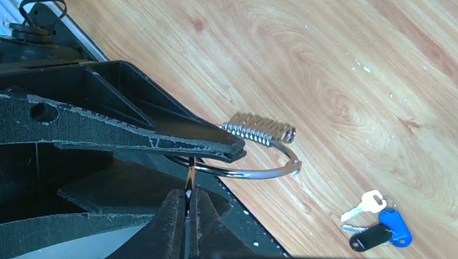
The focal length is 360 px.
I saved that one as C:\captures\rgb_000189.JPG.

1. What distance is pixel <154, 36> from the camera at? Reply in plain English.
That's 457 mm.
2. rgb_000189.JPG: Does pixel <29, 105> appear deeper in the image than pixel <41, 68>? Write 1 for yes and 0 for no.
0
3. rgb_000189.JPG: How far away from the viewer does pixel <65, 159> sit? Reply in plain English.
Roughly 163 mm from the viewpoint.
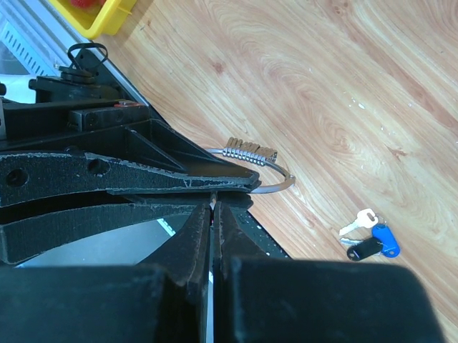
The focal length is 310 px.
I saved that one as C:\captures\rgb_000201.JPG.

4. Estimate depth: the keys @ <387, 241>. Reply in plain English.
Roughly 419 mm from the viewpoint.
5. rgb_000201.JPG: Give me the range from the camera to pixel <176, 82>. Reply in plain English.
Approximately 461 mm.
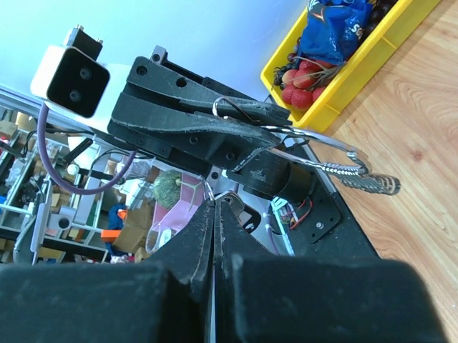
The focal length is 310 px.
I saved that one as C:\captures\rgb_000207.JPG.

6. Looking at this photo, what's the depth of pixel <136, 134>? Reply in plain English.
About 223 mm.
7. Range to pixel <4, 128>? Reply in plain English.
3512 mm or so.
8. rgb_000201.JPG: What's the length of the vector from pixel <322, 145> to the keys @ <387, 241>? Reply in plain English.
They're about 154 mm apart.
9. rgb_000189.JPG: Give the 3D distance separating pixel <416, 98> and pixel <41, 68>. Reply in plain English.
The distance is about 379 mm.
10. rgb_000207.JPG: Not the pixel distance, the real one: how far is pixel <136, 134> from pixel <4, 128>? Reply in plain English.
Just about 4227 mm.
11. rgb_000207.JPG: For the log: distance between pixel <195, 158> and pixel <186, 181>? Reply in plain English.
Best guess: 606 mm.
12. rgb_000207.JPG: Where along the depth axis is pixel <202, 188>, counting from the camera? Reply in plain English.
About 856 mm from the camera.
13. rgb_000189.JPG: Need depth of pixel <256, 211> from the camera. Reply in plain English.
Pixel <256, 211> sits about 462 mm away.
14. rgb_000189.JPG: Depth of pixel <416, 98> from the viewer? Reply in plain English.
404 mm.
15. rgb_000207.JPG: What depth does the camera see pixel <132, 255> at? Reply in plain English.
Estimated at 3112 mm.
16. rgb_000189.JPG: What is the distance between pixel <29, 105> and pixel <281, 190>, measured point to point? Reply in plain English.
Close to 367 mm.
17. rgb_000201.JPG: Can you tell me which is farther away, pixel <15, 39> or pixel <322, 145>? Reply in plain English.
Pixel <15, 39> is deeper.
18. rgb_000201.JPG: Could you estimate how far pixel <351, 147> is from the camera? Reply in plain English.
Around 412 mm.
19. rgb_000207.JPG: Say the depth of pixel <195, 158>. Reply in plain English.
I'd say 248 mm.
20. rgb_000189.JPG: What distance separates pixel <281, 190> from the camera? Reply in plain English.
Somewhere near 451 mm.
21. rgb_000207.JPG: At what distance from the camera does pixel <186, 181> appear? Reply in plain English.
846 mm, roughly.
